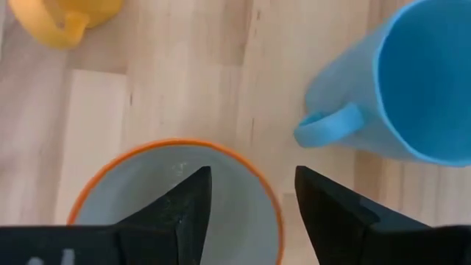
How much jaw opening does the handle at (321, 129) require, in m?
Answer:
0.016 m
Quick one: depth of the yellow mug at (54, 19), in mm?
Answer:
119 mm
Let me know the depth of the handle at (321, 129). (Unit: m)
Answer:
0.132 m
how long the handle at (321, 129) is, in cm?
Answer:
3.8 cm
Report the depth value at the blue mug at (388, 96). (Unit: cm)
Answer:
20.0 cm
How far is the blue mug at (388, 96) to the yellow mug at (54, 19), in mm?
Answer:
236 mm
